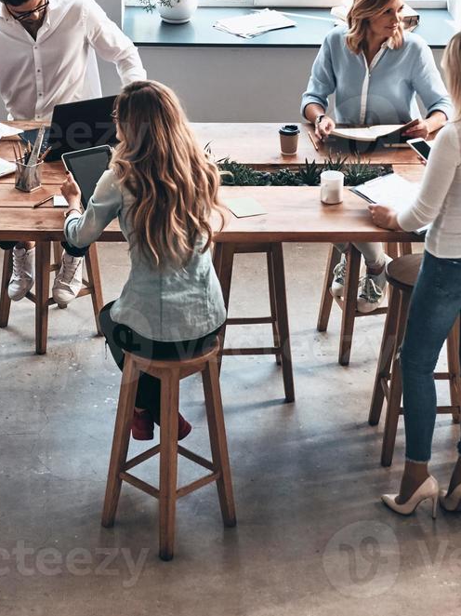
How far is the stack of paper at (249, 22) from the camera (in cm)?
580.9
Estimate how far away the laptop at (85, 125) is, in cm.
407.0
